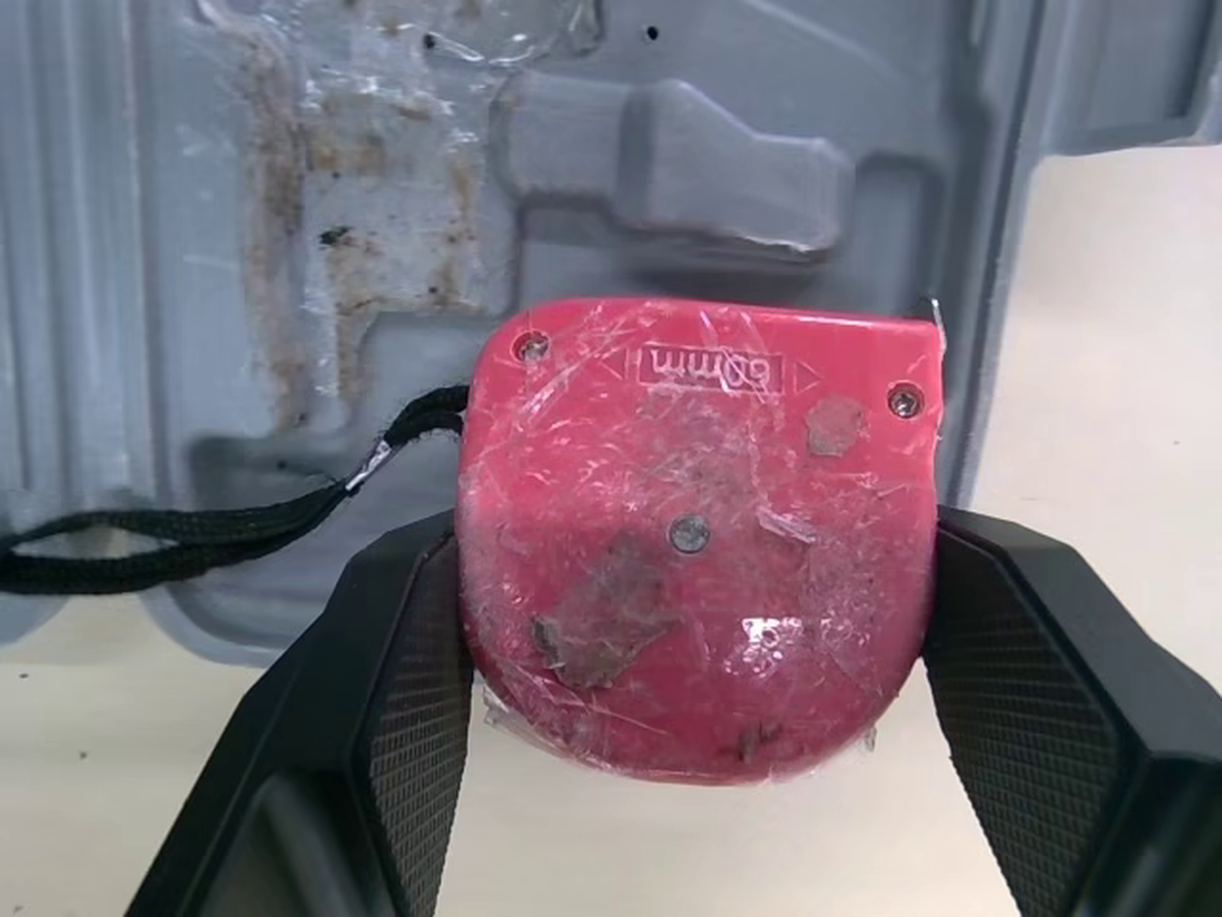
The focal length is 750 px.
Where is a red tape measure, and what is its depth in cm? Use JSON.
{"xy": [699, 572], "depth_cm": 8.4}
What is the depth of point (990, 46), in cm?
10.4
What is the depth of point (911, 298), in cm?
11.5
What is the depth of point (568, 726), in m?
0.080
